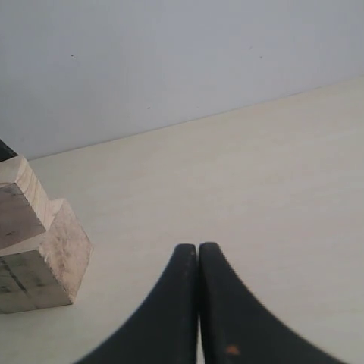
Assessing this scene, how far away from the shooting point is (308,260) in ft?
1.160

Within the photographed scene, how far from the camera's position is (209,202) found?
18.32 inches

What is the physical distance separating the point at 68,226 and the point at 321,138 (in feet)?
1.158

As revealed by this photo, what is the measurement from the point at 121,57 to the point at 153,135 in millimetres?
141

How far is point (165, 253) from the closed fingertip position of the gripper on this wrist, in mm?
297

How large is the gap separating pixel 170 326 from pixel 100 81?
1.973ft

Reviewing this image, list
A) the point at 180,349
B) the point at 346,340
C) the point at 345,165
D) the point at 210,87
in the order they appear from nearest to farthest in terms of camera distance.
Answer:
the point at 180,349
the point at 346,340
the point at 345,165
the point at 210,87

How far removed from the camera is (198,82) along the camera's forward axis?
63.2 cm

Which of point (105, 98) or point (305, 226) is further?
point (105, 98)

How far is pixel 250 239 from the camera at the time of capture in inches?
15.58

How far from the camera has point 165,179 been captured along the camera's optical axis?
53.6 cm

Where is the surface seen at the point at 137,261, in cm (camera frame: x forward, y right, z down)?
(41.6, -4.9, 8.7)

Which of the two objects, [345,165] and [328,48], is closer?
[345,165]

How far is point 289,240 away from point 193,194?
0.150 meters

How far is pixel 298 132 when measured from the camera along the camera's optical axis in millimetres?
547

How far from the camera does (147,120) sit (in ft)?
2.204

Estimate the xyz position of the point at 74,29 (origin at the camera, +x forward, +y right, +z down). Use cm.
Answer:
(57.6, -16.5, -23.6)

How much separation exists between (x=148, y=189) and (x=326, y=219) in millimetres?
244

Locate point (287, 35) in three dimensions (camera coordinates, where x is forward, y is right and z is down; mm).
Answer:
(593, 170, -235)

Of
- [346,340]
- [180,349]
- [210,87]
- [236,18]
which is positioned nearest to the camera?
[180,349]

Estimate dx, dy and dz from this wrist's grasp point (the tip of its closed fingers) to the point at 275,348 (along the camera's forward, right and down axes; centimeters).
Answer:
(-5.7, 1.1, -0.1)

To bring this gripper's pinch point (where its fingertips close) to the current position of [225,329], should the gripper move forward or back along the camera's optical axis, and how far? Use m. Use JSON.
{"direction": "back", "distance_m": 0.049}

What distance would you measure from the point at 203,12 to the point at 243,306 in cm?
56.5

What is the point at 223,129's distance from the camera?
61.6 cm

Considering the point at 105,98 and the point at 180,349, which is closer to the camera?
the point at 180,349

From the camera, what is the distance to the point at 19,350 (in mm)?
361

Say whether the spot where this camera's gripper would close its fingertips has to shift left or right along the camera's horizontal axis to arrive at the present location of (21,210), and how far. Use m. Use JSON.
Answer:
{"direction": "left", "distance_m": 0.150}
